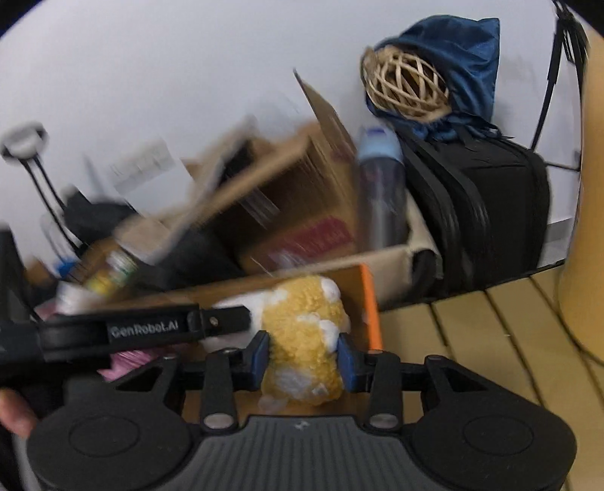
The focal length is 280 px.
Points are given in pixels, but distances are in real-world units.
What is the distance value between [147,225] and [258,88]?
45.1 centimetres

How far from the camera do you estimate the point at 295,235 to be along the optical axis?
1.322ft

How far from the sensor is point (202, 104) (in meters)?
0.628

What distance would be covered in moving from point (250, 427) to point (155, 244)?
0.402 meters

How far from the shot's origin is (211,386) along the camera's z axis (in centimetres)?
7.1

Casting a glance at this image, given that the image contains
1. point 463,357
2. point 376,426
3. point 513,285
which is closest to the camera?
point 376,426

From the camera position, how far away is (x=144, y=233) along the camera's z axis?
1.395 feet

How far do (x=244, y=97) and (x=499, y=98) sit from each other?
28.87 inches

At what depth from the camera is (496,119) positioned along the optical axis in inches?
23.21

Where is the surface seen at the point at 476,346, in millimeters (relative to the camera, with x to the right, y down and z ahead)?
(142, 60, 194)

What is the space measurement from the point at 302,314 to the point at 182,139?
29.97 inches

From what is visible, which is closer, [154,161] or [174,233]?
[174,233]

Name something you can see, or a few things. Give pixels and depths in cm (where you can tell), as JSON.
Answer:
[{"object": "yellow plush toy", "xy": [306, 340], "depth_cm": 12.9}, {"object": "box", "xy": [368, 302], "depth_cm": 16.5}, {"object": "black bag", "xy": [487, 212]}]

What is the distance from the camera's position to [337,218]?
379 millimetres

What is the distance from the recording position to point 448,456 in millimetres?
41

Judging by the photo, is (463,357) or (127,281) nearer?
(463,357)

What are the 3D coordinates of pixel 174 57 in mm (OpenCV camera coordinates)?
(-353, -586, 536)

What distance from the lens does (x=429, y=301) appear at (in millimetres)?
255
